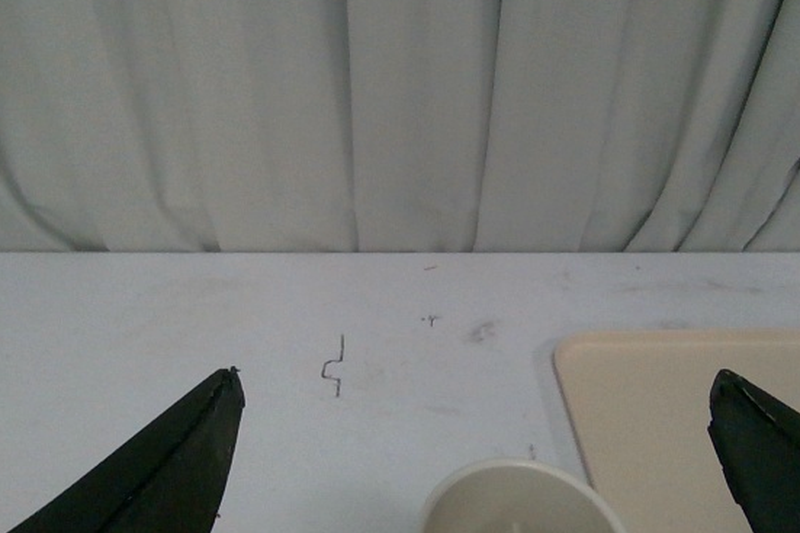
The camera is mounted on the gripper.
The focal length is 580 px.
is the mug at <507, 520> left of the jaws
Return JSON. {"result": false}
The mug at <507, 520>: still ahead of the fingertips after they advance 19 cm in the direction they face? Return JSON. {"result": false}
